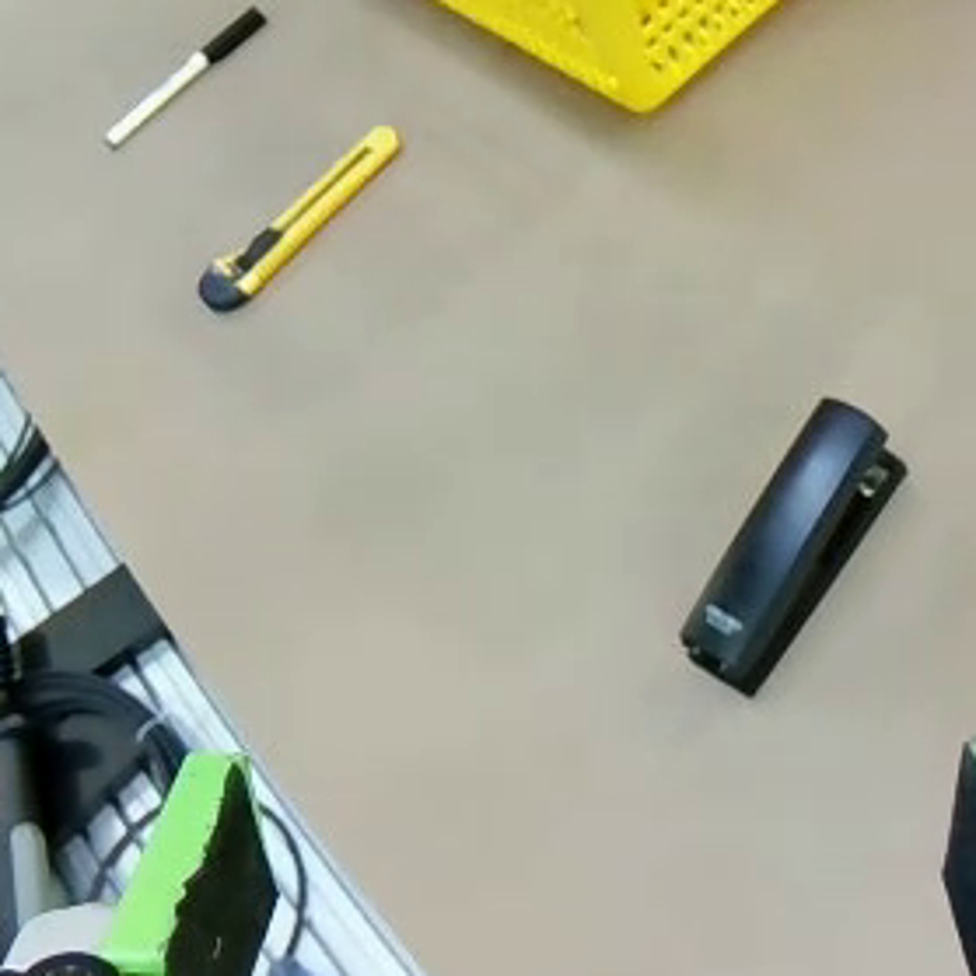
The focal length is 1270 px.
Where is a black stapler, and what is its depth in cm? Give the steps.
Location: (841, 474)
Opposite edges: (708, 670), (873, 423)
Size in pixels = √((873 - 708)² + (670 - 423)²) = 297 px
Physical size ≈ 11.5 cm
Distance = focal length × physical size / size in pixels = 1270 × 11.5 / 297 = 49.2 cm
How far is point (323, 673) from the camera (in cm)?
56.0
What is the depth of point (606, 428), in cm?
58.5
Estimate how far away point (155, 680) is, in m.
0.75
